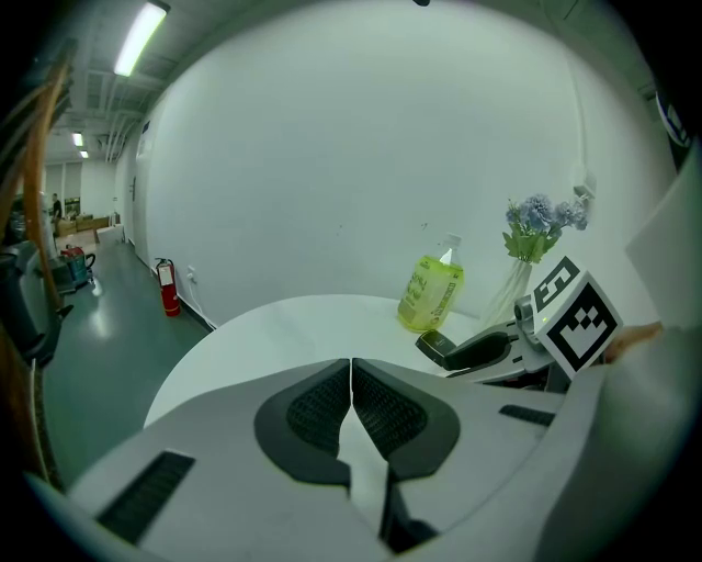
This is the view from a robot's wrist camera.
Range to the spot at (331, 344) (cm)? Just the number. 24.8
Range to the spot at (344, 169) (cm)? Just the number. 45.3
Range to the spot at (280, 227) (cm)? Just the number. 57.1
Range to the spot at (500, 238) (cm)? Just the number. 37.7
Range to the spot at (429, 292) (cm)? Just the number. 28.6
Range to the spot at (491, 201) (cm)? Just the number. 35.8
